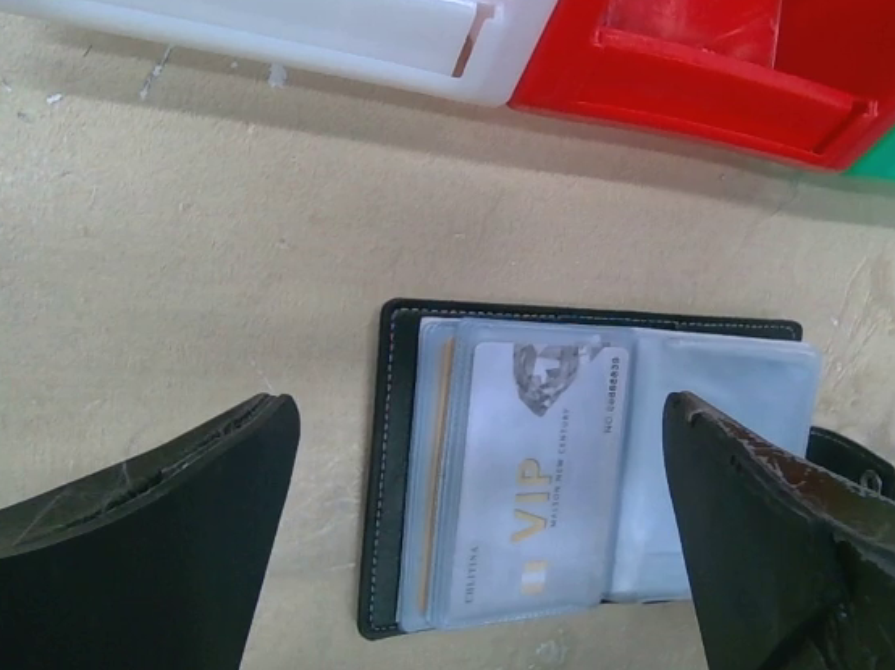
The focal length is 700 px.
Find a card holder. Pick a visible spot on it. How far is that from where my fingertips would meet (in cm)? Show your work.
Where the fingertips would meet: at (476, 410), depth ~ 14.8 cm
Card holder: at (614, 561), depth ~ 23.4 cm
Ahead = object depth - fingertip depth = 23.4 - 14.8 = 8.6 cm
Right of the fingertips ~ 4.2 cm
Down from the fingertips ~ 6.6 cm
Total distance = sqrt(ahead**2 + right**2 + down**2) = sqrt(8.6**2 + 4.2**2 + 6.6**2) = 11.6 cm
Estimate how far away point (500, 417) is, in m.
0.209
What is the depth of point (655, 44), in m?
0.178
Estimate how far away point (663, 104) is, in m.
0.191
